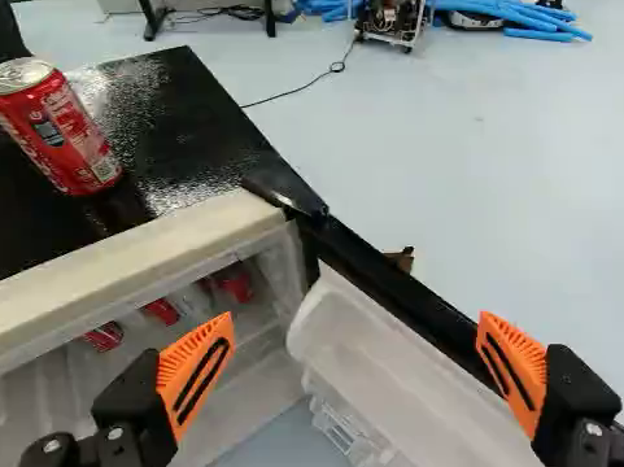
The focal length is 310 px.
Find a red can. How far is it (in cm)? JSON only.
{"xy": [29, 96], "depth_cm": 21.8}
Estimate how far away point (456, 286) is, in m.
1.222
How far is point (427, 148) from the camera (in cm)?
173.7
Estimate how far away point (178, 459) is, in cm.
76.6
